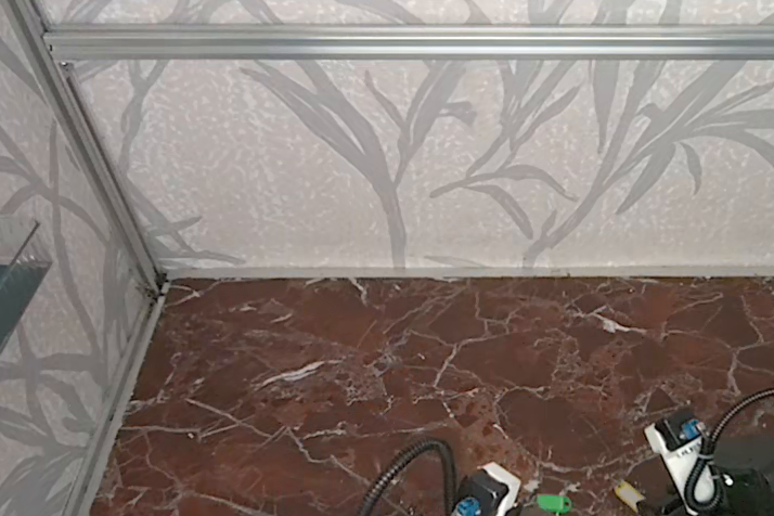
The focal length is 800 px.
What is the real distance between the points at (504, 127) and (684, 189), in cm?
28.7
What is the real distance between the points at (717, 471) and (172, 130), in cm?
84.6
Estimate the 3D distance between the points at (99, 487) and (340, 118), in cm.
56.8
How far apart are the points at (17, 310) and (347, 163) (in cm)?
49.4
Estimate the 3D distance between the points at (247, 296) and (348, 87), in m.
0.366
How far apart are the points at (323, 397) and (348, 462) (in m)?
0.113
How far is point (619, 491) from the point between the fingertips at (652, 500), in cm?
16.0
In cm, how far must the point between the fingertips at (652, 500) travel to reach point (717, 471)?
19.3
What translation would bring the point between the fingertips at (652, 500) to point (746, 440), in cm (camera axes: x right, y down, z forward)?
4.5, -8.4, -17.3
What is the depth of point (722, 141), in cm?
111.4
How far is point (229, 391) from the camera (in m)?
1.102
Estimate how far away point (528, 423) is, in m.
1.067
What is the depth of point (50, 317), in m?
1.019
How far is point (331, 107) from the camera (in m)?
1.060
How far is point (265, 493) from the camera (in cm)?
100.1
